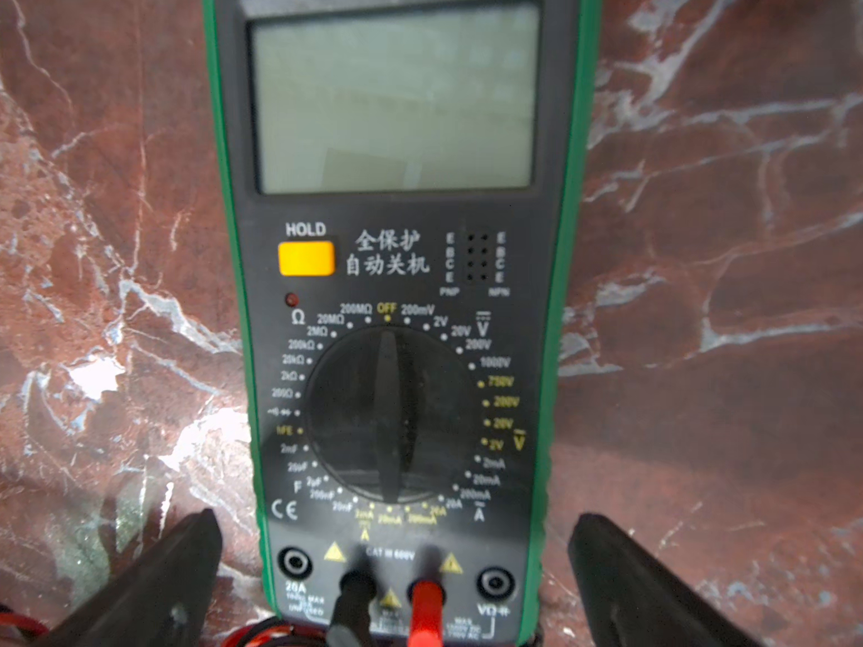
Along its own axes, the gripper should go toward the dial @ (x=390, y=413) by 0.1 centimetres to the left and 2.7 centimetres up.
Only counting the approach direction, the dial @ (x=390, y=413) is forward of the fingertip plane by 0.9 centimetres.
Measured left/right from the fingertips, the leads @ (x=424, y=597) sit 0.8 centimetres to the right.
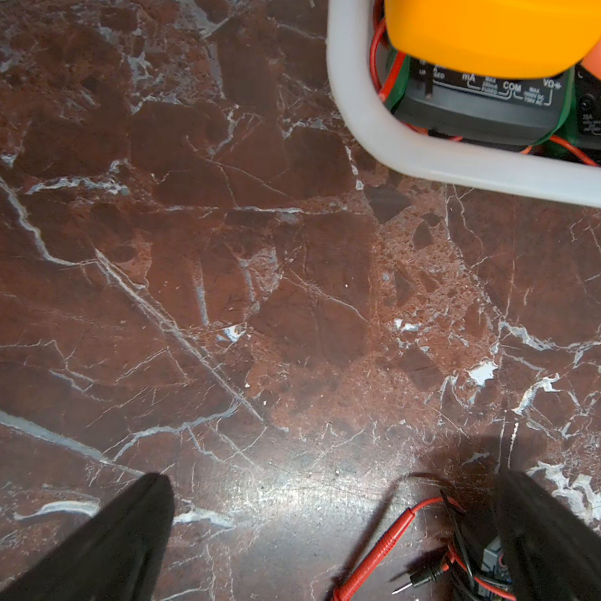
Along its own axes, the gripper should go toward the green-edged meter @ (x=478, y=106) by 6.0 centimetres to the right and 9.1 centimetres up.
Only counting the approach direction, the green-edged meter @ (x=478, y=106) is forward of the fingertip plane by 9.4 centimetres.
